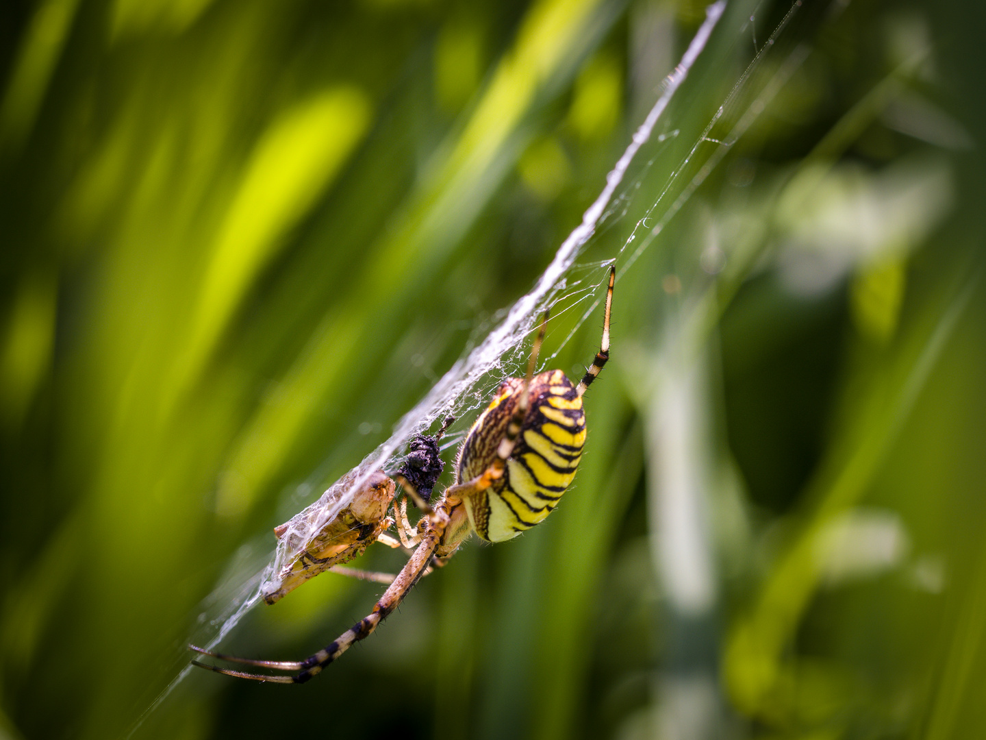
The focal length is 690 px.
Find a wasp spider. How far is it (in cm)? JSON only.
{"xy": [477, 498], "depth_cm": 4.6}
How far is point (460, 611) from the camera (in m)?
0.055
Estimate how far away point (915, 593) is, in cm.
4.8
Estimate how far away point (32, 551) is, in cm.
5.7
